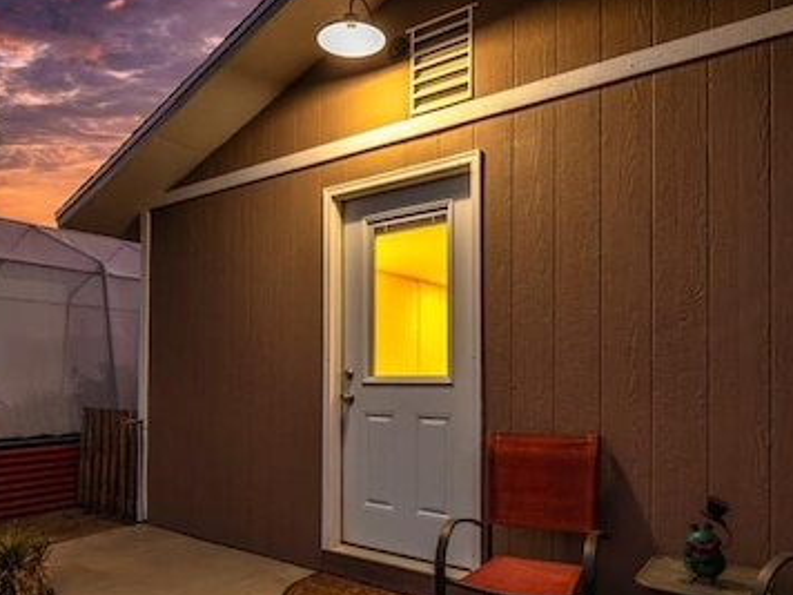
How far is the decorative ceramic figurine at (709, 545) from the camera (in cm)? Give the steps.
Opposite edges: (711, 495), (703, 582)
Actual size ≈ 30.2 cm
Size in the image = sqrt((711 - 703)^2 + (582 - 495)^2) = 87 px
Focal length ≈ 530 px
Depth = focal length * actual size / size in the image = 530 * 30.2 / 87 = 184.0 cm
